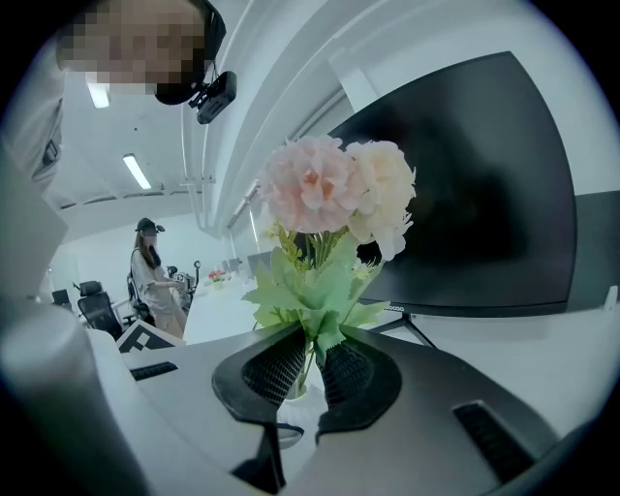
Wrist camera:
> Checking: how far is point (x=410, y=318) from my camera right now?
29.1cm.
> Checking: how far is point (x=397, y=331) from my camera right now?
28.8cm.
> Checking: how far is point (x=239, y=240) from my camera right now?
251.5cm.
> Checking: how far is point (x=258, y=247) from my camera right now?
185.1cm.
> Checking: how far is point (x=236, y=148) from my camera right now?
108.9cm.
